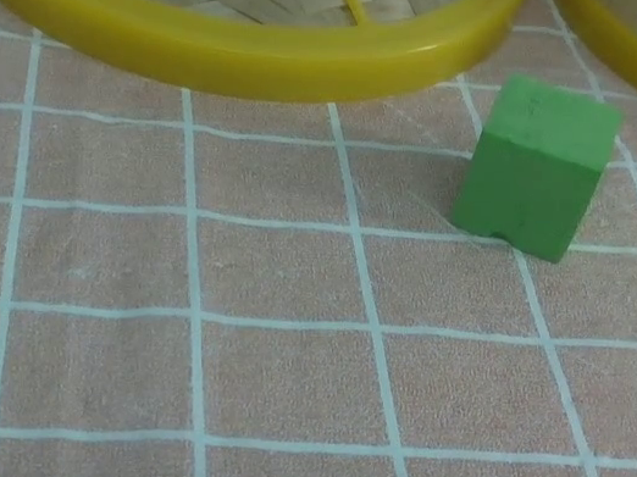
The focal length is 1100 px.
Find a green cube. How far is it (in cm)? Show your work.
Position in the image: (548, 136)
Endpoints: (507, 241), (568, 90)
Apparent size = √((568 − 507)² + (241 − 90)²) = 163 px
Actual size ≈ 4.7 cm
Distance from the camera = focal length × actual size / apparent size = 1100 × 4.7 / 163 = 31.7 cm
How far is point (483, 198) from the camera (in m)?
0.317
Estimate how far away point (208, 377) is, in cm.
27.0
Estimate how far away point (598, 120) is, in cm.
31.5
